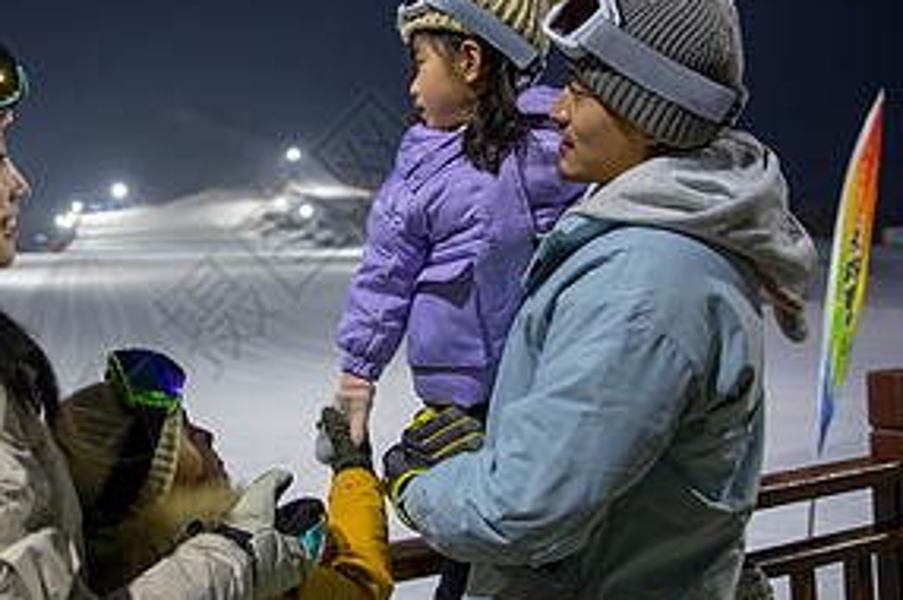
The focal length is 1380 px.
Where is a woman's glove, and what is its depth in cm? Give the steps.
Position in the image: (269, 538)
Edge pixels: (254, 481), (282, 592)
Size in pixels = √((282 − 254)² + (592 − 481)²) = 114 px
True size ≈ 10.3 cm
Depth = focal length × true size / size in pixels = 1380 × 10.3 / 114 = 124.7 cm
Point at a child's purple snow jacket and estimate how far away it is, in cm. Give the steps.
Position in the image: (453, 257)
Edge pixels: (377, 377), (532, 90)
Size in pixels = √((532 − 377)² + (377 − 90)²) = 326 px
True size ≈ 42.1 cm
Depth = focal length × true size / size in pixels = 1380 × 42.1 / 326 = 178.2 cm
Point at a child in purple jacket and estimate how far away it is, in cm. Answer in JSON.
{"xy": [456, 222], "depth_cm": 176.4}
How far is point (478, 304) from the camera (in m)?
1.750
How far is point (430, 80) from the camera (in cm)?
183.5
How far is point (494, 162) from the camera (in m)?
1.753
